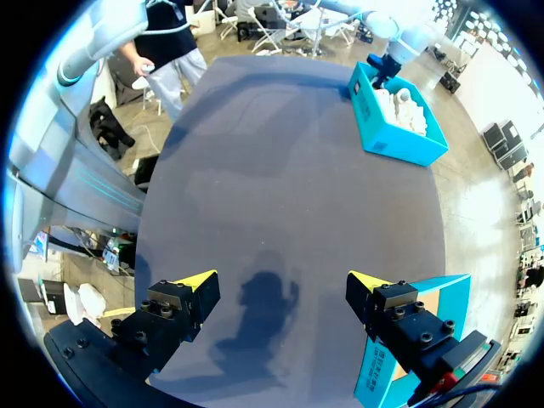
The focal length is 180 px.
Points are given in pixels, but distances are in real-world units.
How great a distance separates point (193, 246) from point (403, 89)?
908 mm

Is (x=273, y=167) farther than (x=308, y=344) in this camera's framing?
Yes

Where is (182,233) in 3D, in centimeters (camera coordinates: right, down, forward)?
(-25.4, 6.1, 39.4)

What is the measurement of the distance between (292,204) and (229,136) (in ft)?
0.91

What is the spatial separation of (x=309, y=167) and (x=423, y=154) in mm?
408

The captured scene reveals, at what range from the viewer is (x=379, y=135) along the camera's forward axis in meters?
0.42

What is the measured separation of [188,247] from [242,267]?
0.14m

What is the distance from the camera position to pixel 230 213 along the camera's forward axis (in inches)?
16.46

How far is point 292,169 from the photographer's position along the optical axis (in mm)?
463

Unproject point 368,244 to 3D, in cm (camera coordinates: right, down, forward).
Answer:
(21.7, 9.1, 41.9)

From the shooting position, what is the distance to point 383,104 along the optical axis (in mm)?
456

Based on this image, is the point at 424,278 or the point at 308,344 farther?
the point at 424,278

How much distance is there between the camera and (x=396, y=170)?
1.620 feet

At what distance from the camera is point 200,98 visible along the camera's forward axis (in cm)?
53.3

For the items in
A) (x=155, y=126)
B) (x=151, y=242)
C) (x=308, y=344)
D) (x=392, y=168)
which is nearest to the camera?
(x=308, y=344)

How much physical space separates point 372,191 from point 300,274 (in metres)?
0.30

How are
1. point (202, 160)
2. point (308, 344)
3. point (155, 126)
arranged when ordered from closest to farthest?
1. point (308, 344)
2. point (202, 160)
3. point (155, 126)

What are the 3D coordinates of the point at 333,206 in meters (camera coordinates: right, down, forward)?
(0.125, -0.007, 0.441)

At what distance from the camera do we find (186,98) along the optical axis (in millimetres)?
1497

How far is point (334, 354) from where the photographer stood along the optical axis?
1.080ft

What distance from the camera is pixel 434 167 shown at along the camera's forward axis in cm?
53.0

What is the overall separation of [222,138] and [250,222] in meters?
0.27
